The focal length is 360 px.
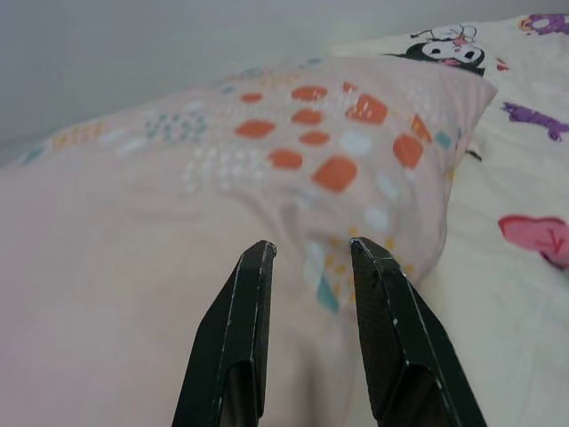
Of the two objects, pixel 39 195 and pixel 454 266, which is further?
pixel 454 266

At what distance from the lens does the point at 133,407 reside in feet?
0.506

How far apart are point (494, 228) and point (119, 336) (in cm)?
32.1

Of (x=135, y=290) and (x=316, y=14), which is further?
(x=316, y=14)

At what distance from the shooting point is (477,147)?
457mm

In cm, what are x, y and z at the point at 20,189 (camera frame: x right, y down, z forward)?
(-19.2, -1.8, 26.4)

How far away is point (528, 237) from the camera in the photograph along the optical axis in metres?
0.328

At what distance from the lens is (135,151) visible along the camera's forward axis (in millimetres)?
273

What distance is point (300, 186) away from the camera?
231 mm

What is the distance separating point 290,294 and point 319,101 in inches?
7.32

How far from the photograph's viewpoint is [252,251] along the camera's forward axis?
100mm

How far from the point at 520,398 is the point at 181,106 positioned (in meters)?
0.338

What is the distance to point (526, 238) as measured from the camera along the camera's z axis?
0.326 meters

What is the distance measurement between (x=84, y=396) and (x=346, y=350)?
131 millimetres

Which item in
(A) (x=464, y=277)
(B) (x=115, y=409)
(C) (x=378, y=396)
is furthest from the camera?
(A) (x=464, y=277)

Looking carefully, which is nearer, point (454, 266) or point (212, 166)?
point (212, 166)

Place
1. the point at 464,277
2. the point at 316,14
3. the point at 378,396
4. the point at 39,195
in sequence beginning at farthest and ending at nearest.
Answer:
the point at 316,14
the point at 464,277
the point at 39,195
the point at 378,396

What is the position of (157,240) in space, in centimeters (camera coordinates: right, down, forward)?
(-7.2, 1.5, 20.5)

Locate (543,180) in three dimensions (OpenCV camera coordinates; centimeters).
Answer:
(28.8, -3.8, 40.5)

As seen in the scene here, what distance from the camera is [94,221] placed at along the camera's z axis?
22.2cm

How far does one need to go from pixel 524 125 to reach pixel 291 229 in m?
0.467

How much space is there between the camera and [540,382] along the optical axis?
8.90 inches

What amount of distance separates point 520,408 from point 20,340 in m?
0.273
